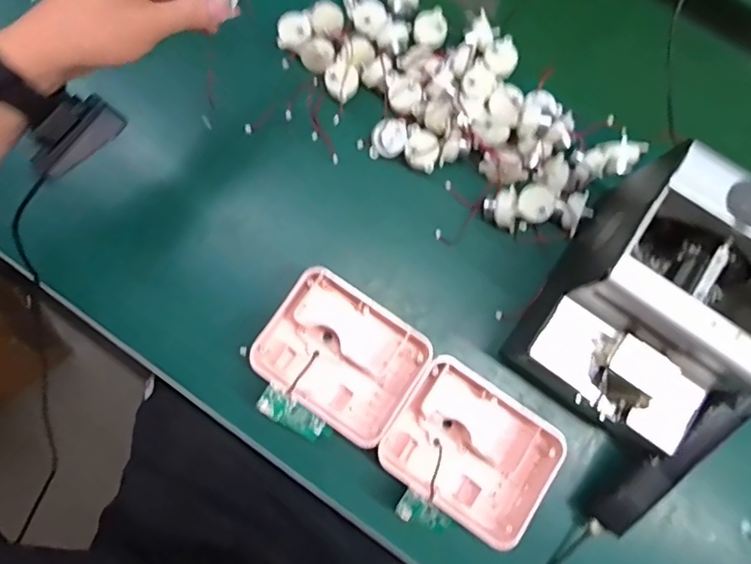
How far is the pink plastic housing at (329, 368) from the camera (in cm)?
44.8
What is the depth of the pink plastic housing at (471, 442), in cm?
43.2
